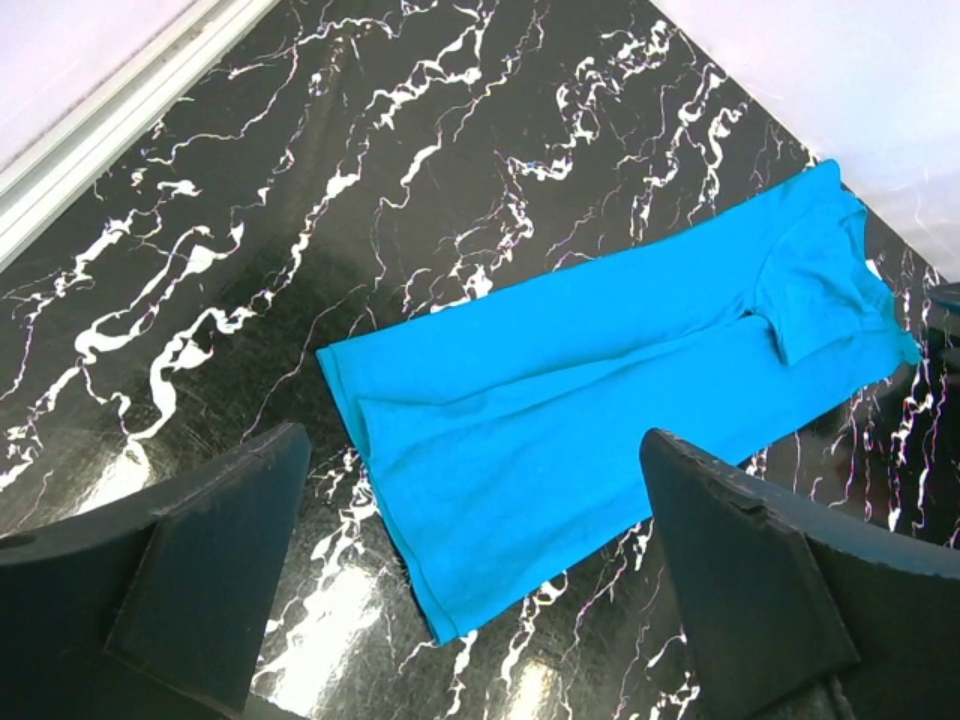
Query: Distance from the jaw tips to the teal cloth at pixel (498, 413) along the approach axis? Round it.
Result: It's 16 centimeters.
Query: Is the teal cloth at pixel (498, 413) found on the right side of the jaws from the camera's view? (yes/no)
Result: Yes.
